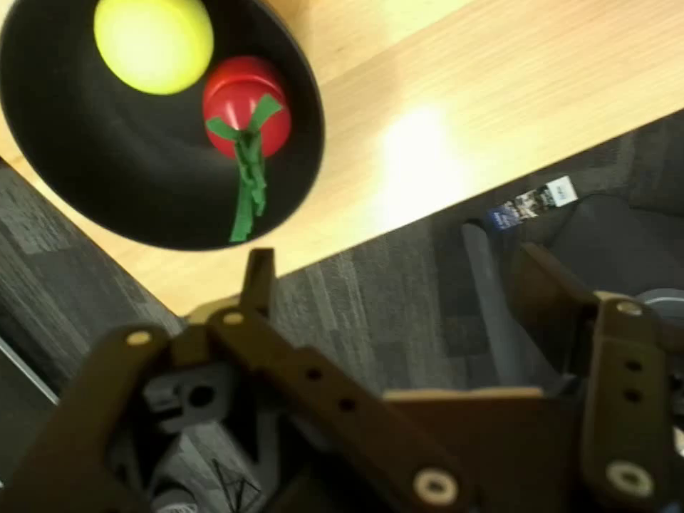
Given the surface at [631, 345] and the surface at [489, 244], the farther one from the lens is the surface at [489, 244].
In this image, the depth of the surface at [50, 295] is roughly 147 cm.
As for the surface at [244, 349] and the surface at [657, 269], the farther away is the surface at [657, 269].
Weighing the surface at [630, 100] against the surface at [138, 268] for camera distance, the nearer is the surface at [630, 100].
